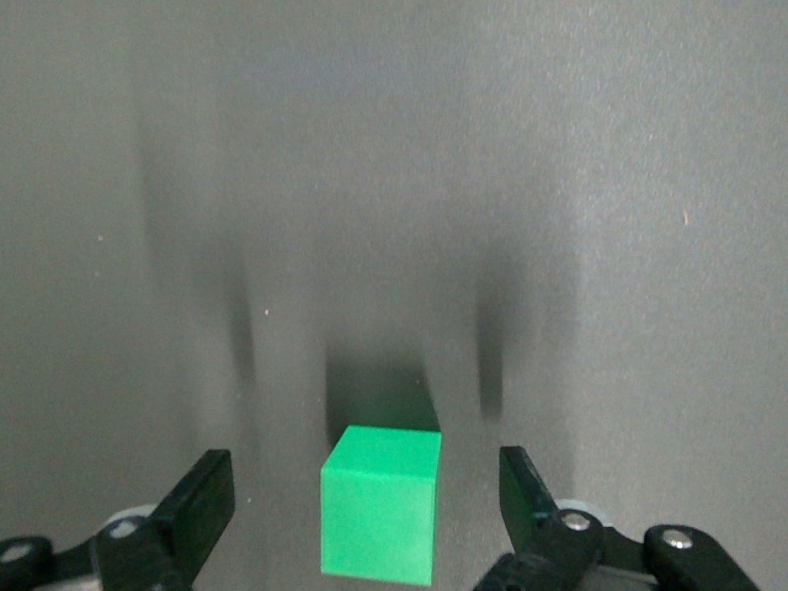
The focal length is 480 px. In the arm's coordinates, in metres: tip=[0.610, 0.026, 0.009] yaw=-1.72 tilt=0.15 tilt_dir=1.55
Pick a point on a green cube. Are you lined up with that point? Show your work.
Green cube: pixel (378, 474)
Where the gripper would land: (367, 481)
Gap right in the image ≈ 0.008 m
Gap up in the image ≈ 0.013 m
Image right, in the arm's axes = (cos(yaw), sin(yaw)) = (cos(-1.72), sin(-1.72)) = (-0.149, -0.989)
Image up, in the arm's axes = (-sin(yaw), cos(yaw)) = (0.989, -0.149)
Move = gap right × image right + gap up × image up = 0.008 × (-0.149, -0.989) + 0.013 × (0.989, -0.149) = (0.012, -0.010) m
Target = tip + move = (0.610, 0.026) + (0.012, -0.010) = (0.622, 0.016) m
Distance to move = √(0.012² + (-0.010)²) = 0.016 m
Lined up (within 0.02 m)? 0.016 < 0.02, so yes
